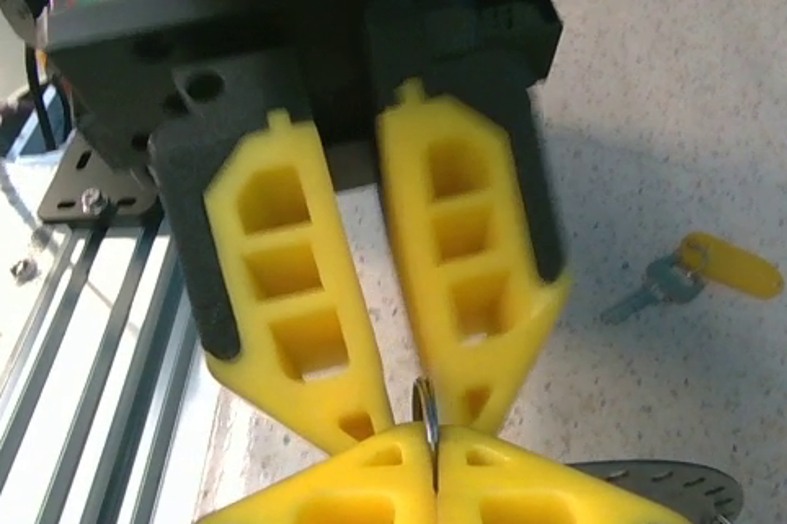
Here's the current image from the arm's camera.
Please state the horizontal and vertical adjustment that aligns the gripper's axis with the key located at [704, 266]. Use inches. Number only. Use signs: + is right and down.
5.2, 3.3
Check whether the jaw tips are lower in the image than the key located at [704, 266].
yes
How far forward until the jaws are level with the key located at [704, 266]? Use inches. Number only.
7.8
